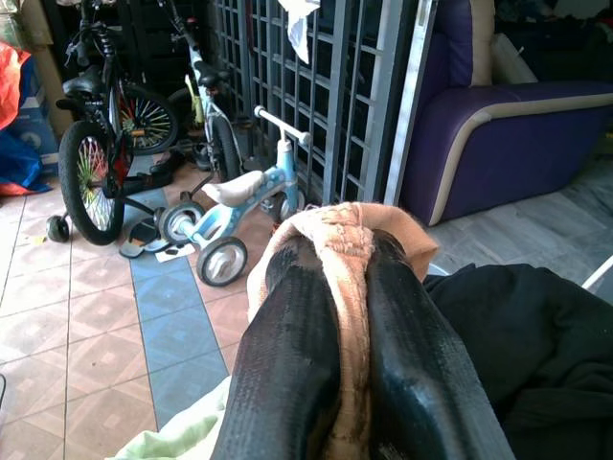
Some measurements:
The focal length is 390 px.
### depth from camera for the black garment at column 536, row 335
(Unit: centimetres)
About 27.4 cm from the camera.

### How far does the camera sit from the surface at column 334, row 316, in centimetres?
Its depth is about 6.3 cm.

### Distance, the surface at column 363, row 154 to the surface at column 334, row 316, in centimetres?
Roughly 122.9 cm in a straight line.

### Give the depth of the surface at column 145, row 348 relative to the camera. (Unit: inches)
Depth: 42.1 in.

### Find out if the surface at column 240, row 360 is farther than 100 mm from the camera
no

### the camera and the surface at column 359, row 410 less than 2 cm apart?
no

